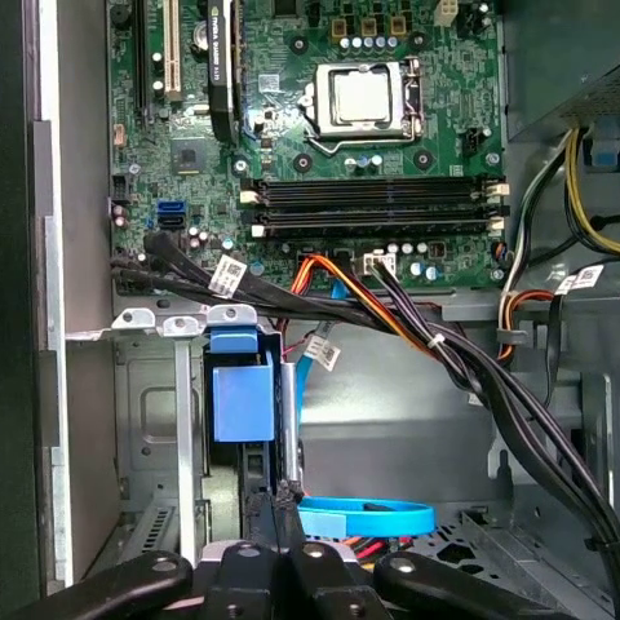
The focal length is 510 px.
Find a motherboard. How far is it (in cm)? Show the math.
Location: (284, 129)
Edges: (111, 144), (501, 144)
Span in the image = 501 - 111 = 390 px
True span ≈ 24.3 cm
Depth = focal length × true span / span in the image = 510 × 24.3 / 390 = 31.8 cm
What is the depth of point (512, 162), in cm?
32.6
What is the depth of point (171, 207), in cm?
31.2
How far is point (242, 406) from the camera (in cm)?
17.8
